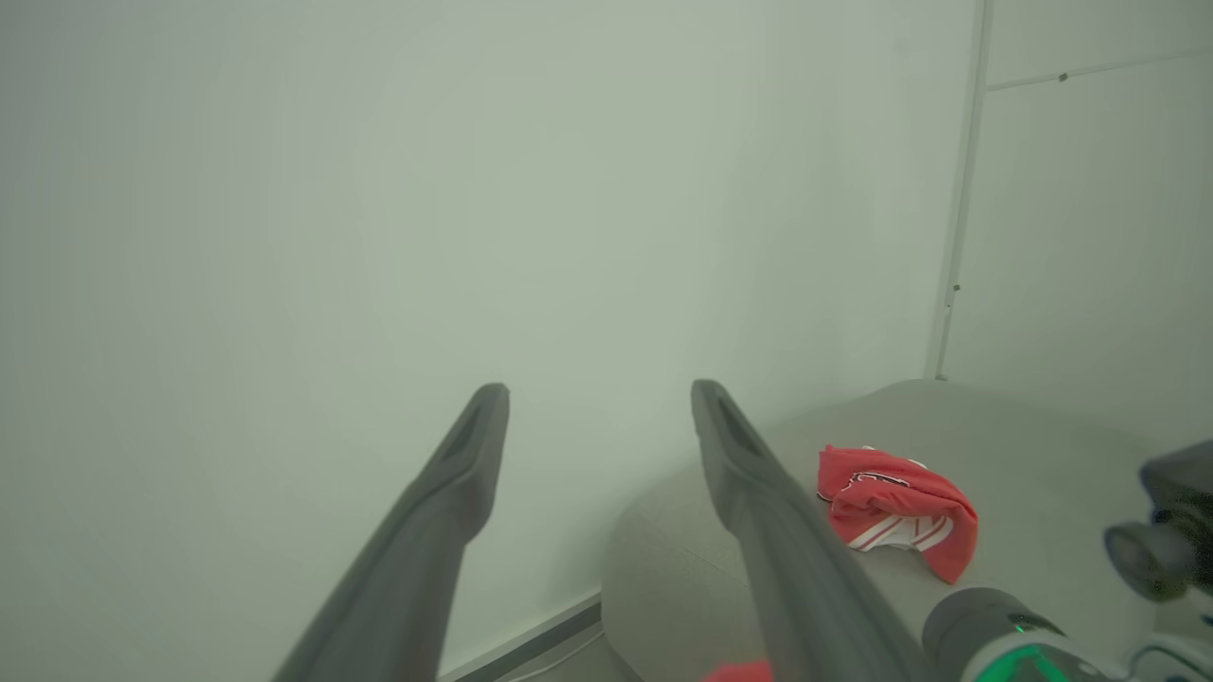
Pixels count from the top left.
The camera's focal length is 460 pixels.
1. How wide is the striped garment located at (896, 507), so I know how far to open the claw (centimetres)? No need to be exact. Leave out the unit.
10
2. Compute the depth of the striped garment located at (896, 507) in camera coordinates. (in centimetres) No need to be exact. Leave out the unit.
49
